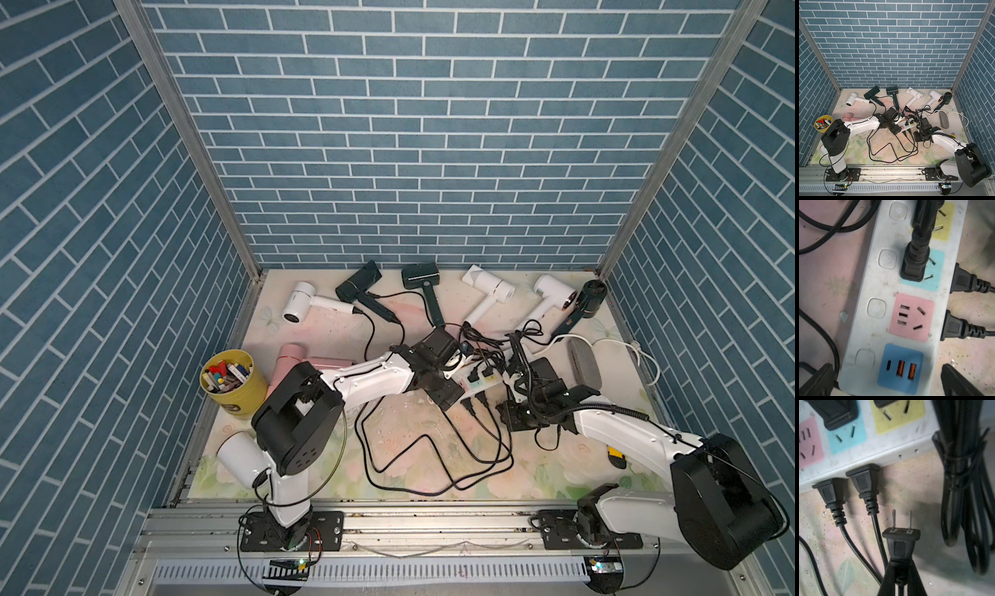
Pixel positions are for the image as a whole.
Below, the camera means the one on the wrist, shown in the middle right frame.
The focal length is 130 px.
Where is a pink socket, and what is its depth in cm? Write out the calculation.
Position in the image: (912, 317)
Edge pixels: (892, 313), (931, 321)
Size in pixels = √((931 − 892)² + (321 − 313)²) = 40 px
Physical size ≈ 3.3 cm
Distance from the camera = focal length × physical size ÷ size in pixels = 130 × 3.3 ÷ 40 = 10.7 cm
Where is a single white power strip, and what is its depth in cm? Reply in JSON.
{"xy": [863, 333], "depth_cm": 10.8}
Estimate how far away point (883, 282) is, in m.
0.110
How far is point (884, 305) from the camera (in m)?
0.109
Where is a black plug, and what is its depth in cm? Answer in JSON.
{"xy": [913, 265], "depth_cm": 9.3}
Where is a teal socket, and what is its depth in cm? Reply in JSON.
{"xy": [935, 278], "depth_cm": 10.9}
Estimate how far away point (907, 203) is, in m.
0.114
